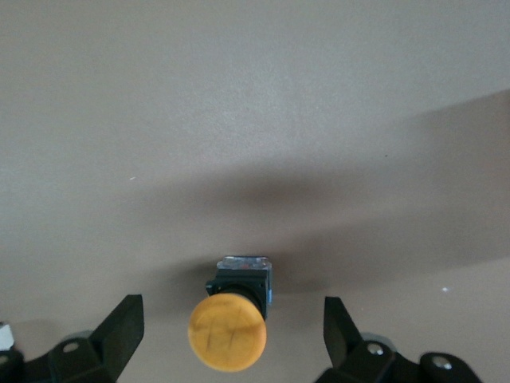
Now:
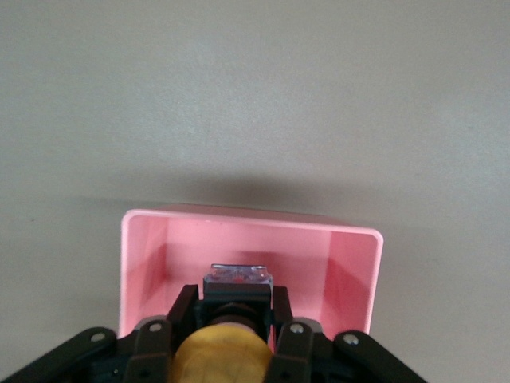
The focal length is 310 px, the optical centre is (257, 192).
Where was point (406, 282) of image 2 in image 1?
out of view
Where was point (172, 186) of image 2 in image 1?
out of view
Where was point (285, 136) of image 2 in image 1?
out of view
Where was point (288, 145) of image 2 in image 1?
out of view
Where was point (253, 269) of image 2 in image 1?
moved
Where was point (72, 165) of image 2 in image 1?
[416, 76]
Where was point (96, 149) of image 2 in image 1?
[437, 49]
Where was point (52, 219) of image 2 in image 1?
[407, 143]
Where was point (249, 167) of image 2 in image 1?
out of view
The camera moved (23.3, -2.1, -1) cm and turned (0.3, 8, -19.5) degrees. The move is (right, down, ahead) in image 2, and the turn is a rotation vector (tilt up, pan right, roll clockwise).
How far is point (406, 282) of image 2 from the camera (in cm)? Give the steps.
In image 1: out of view, so can't triangulate
Depth ≈ 25.2 cm
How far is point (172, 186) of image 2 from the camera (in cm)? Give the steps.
In image 1: out of view, so can't triangulate
Depth ≈ 23.2 cm
